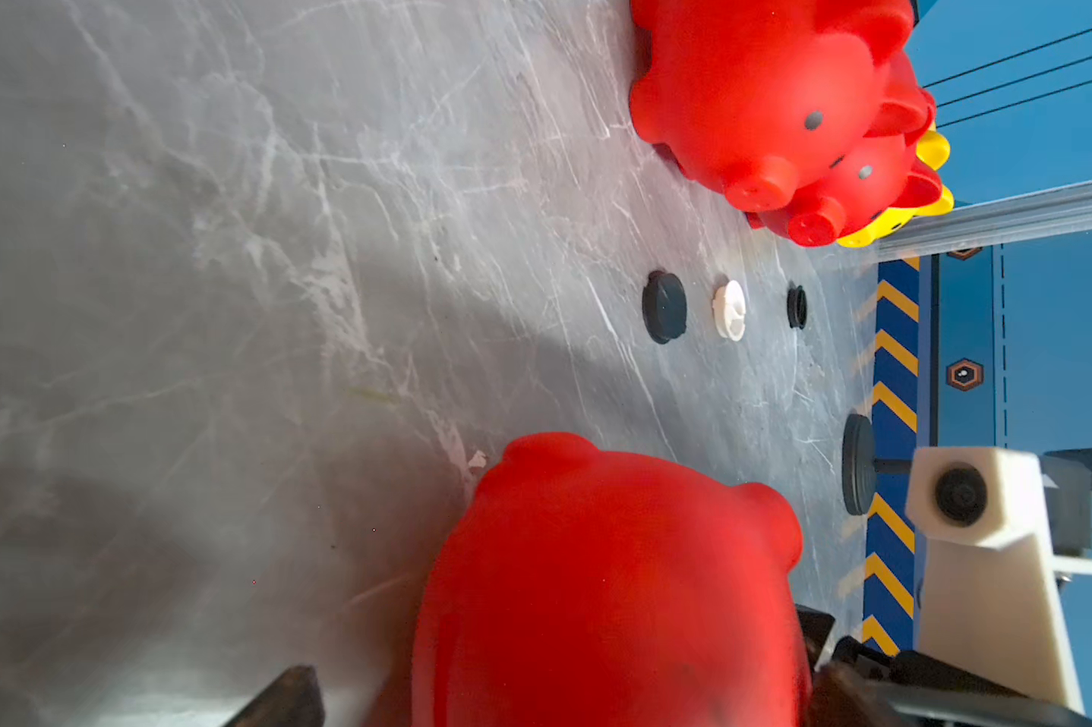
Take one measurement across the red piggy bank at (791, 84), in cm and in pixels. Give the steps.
Real size ≈ 10.5 cm
Opposite edges: (635, 84), (887, 84)
Size in pixels = 887 - 635 = 252 px
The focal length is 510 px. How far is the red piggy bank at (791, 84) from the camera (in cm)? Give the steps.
Depth = focal length * real size / size in pixels = 510 * 10.5 / 252 = 21.2 cm
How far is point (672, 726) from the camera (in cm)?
9.5
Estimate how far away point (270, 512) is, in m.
0.123
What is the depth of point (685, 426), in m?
0.290
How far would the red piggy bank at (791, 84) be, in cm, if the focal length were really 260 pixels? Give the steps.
Depth = focal length * real size / size in pixels = 260 * 10.5 / 252 = 10.8 cm
